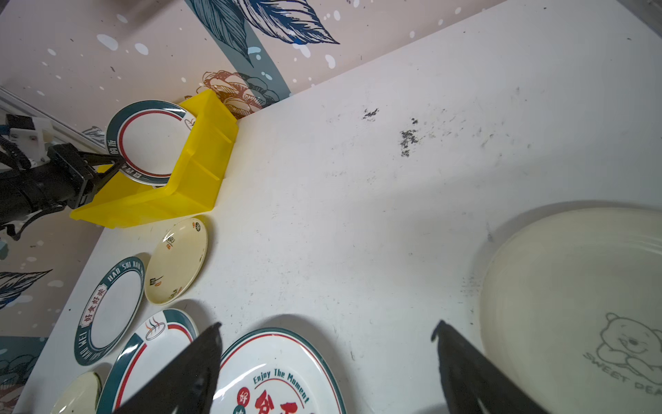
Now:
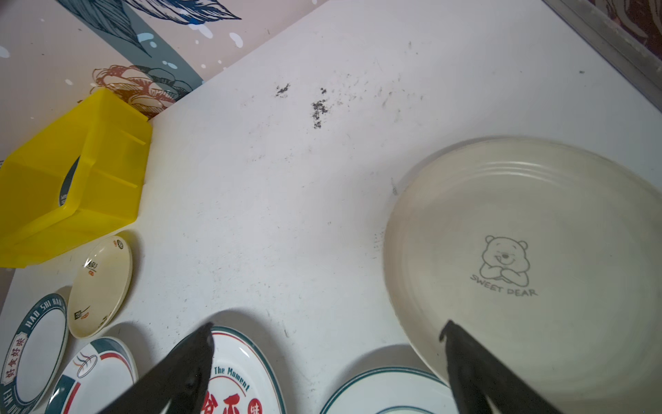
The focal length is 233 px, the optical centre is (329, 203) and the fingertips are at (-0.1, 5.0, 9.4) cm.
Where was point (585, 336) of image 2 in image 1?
out of view
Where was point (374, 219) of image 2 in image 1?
[463, 261]
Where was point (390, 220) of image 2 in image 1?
[489, 270]
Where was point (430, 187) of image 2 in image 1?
[538, 243]
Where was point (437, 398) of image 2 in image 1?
out of view
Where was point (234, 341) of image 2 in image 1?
[300, 348]
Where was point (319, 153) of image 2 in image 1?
[405, 182]
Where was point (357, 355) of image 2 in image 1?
[429, 403]
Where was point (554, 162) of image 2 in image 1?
out of view
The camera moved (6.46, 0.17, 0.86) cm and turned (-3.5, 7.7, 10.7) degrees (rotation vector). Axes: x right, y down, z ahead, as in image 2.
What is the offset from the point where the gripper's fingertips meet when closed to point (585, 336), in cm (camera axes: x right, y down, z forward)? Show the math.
In image 1: out of view, so can't triangulate
Estimated depth ≈ 16.8 cm
Right of the camera ≈ 18.6 cm
Down from the camera ≈ 9.0 cm
Offset = (right, down, depth) - fingertips = (18.6, 9.0, 16.8) - (-0.1, 5.0, 9.4) = (18.7, 4.0, 7.4) cm
Is that point where the fingertips would close? no
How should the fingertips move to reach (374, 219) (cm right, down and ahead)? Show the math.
In image 1: (463, 261)
Lens distortion: small
Without the rotation = (463, 261) rotated by (3.5, -7.7, -10.7) degrees = (430, 222)
Disparity in x = 430 - 374 = 56 px
Pixels from centre = 430 - 329 = 101 px
Depth = (focal length × move right - pixels from centre × move ahead) / disparity = (233 × 6.46 - 101 × 0.86) / 56 = (1505.18 - 86.86) / 56 = 1418.32 / 56 = 25.3 cm
Right of the camera = (x - centre x) × depth / focal length = (374 - 329) × 25.3 / 233 = 4.9 cm
Down from the camera = (y - centre y) × depth / focal length = (219 - 203) × 25.3 / 233 = 1.7 cm
Offset = (right, down, depth) - fingertips = (4.9, 1.7, 25.3) - (-0.1, 5.0, 9.4) = (5.0, -3.3, 15.9) cm
Is that point where the fingertips would close? no
